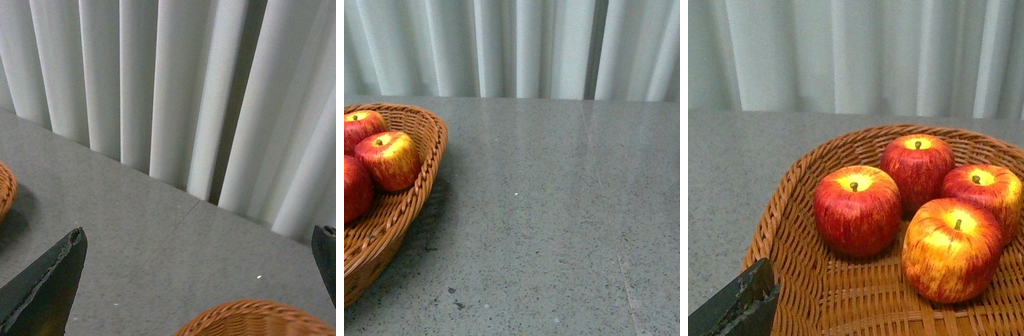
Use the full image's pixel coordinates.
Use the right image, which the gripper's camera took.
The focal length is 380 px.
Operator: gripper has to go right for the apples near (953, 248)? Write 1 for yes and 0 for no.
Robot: 1
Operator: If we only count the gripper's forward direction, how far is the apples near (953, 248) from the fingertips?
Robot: ~0.112 m
